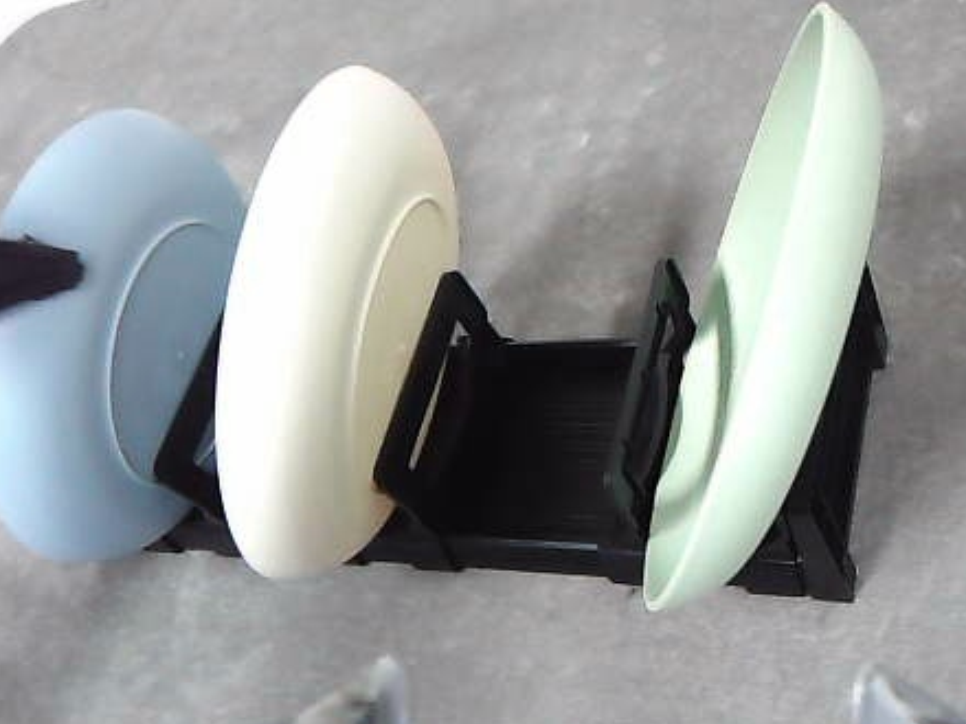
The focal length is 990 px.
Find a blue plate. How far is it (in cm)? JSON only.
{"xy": [80, 374], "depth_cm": 38.1}
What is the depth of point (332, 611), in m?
0.460
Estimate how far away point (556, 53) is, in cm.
59.4
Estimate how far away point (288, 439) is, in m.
0.315
